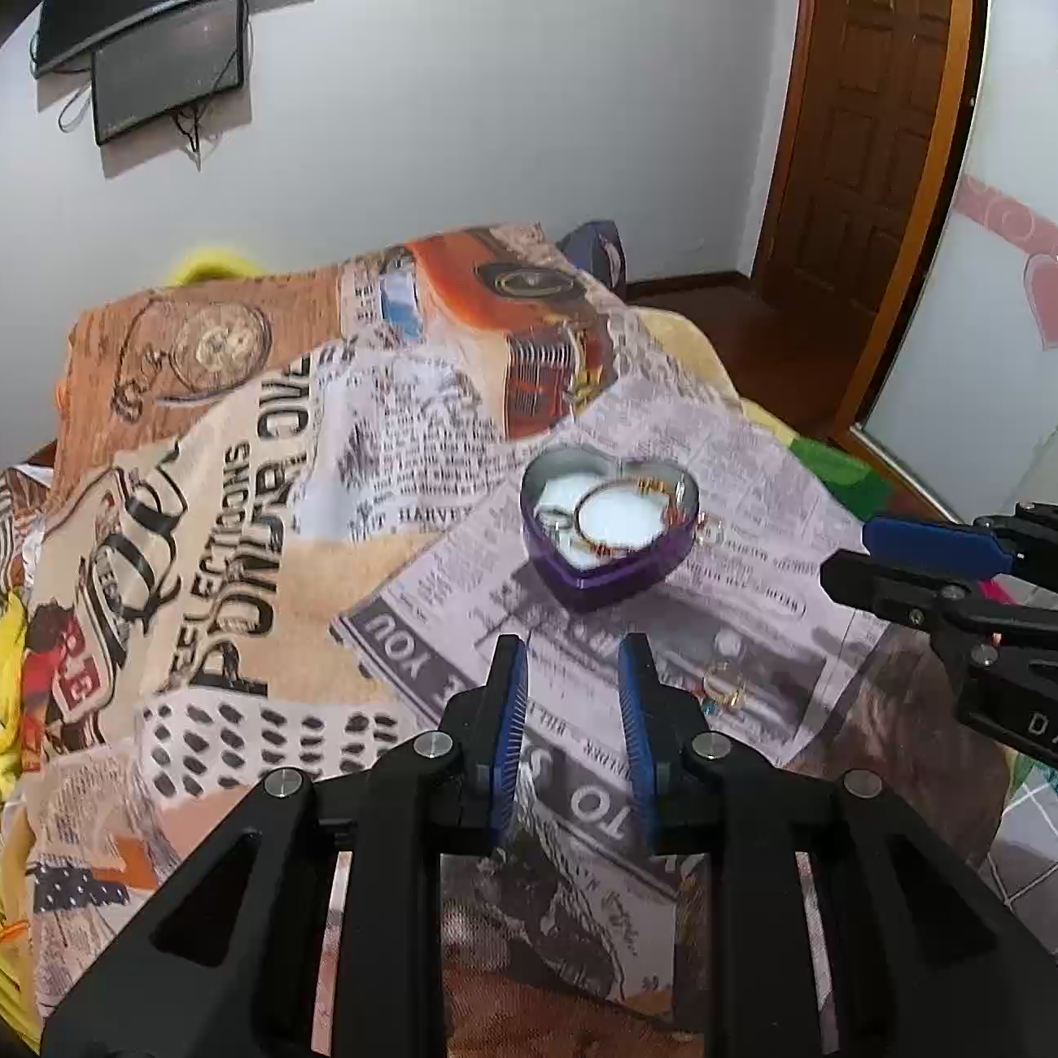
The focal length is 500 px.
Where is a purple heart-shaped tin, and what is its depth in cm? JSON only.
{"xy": [609, 561], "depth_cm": 23.6}
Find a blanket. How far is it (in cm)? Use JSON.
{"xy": [247, 505], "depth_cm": 28.5}
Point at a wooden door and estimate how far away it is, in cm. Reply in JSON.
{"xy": [858, 163], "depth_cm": 123.2}
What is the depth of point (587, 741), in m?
0.201
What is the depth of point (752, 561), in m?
0.271
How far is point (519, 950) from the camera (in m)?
0.122
